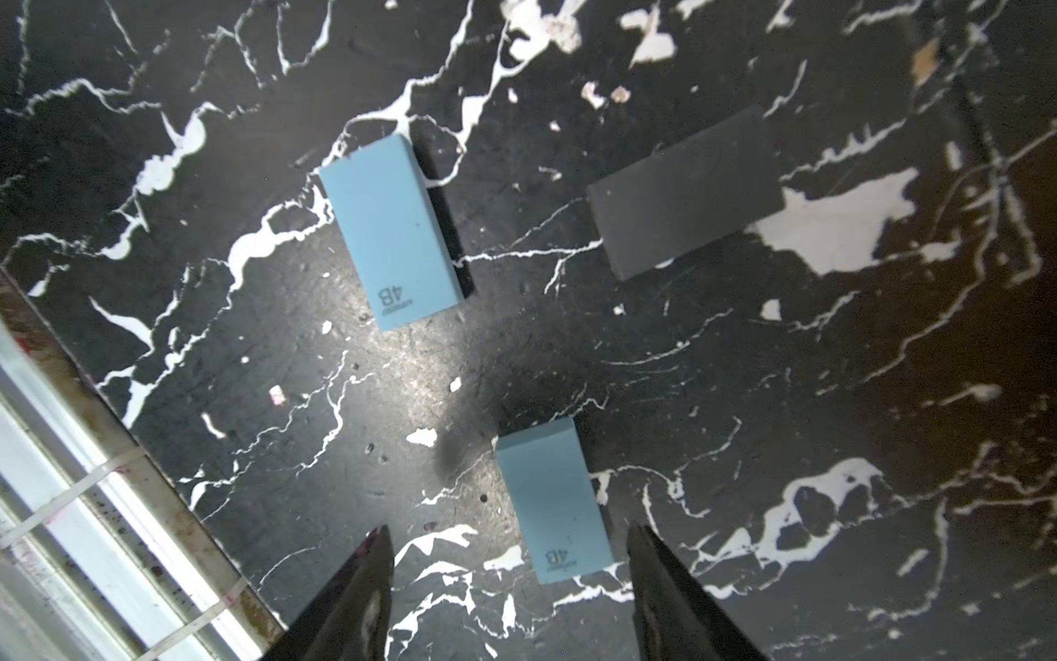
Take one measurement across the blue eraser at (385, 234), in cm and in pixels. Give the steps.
Physical span ~ 2.5 cm
Edges: (348, 249), (434, 215)
Apparent span = sqrt((434 - 348)**2 + (249 - 215)**2) = 92 px
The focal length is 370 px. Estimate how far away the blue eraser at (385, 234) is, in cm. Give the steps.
Depth = focal length * physical span / apparent span = 370 * 2.5 / 92 = 10.1 cm
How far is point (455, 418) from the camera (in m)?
0.118
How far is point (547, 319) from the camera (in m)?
0.111
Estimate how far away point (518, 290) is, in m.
0.110
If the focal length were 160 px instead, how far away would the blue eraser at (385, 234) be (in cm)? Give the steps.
Depth = focal length * physical span / apparent span = 160 * 2.5 / 92 = 4.3 cm
